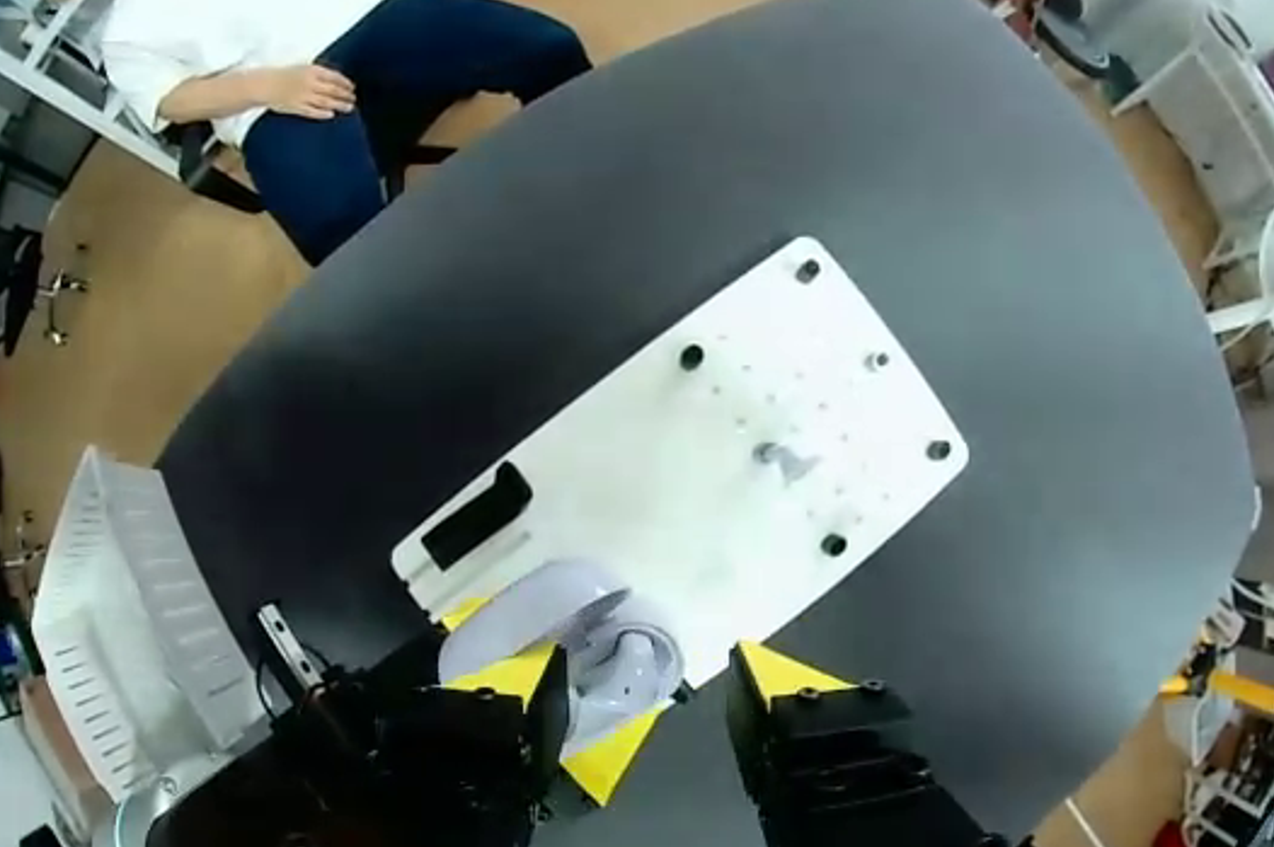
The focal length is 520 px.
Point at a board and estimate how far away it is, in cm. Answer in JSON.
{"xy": [718, 446], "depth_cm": 25.7}
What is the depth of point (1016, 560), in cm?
26.4
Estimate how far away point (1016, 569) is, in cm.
26.4
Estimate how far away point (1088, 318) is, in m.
0.266
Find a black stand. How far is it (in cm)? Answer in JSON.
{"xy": [478, 516], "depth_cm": 23.2}
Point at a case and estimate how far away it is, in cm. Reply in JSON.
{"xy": [580, 635], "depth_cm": 10.7}
